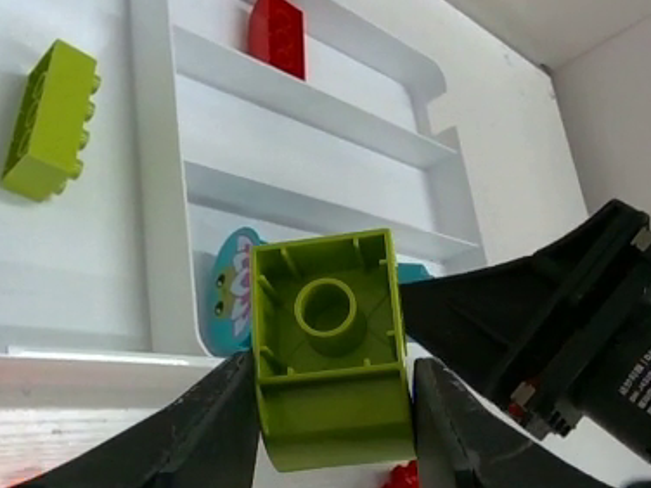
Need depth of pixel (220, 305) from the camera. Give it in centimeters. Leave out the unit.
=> 33.9
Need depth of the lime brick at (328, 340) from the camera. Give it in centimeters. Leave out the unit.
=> 14.2
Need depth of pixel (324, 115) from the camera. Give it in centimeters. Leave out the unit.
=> 45.8
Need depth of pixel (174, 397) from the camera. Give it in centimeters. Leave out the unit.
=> 32.0
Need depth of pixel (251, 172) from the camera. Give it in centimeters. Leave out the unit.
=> 41.0
